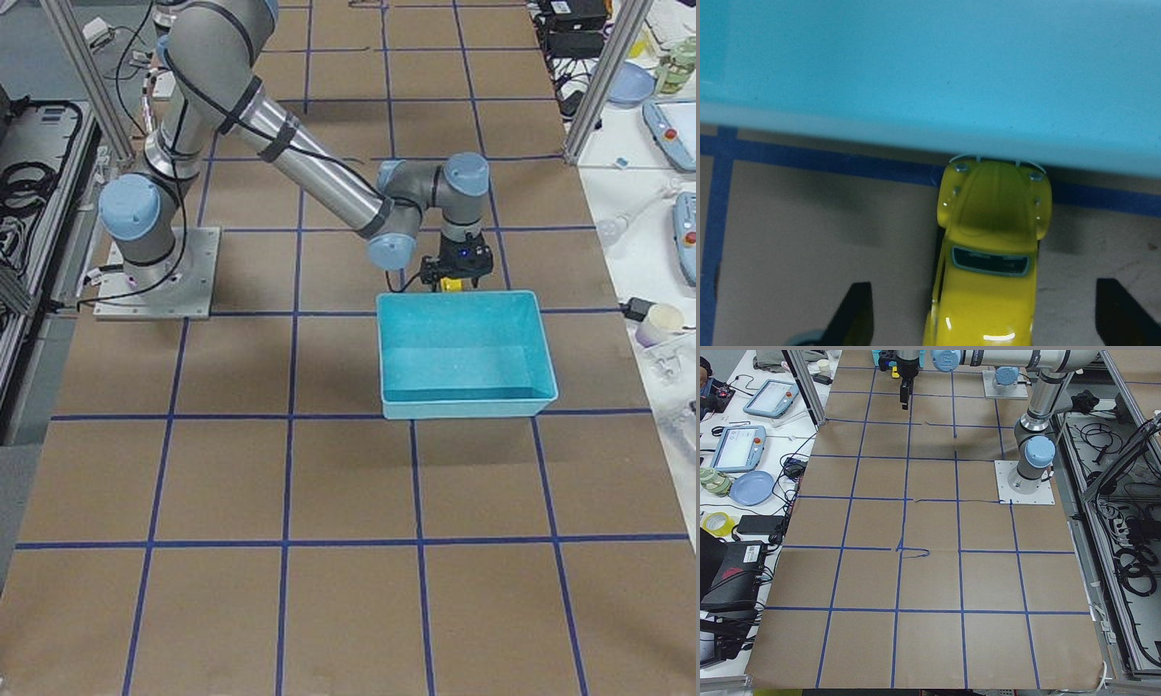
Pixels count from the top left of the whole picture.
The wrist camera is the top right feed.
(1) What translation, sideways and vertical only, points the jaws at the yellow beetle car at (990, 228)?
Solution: Right: 0.002 meters / up: 0.032 meters
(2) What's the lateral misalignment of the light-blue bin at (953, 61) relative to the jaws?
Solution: Left: 0.013 meters
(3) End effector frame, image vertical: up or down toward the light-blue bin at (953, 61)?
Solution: Up
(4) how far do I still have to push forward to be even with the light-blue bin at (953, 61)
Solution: 0.018 meters
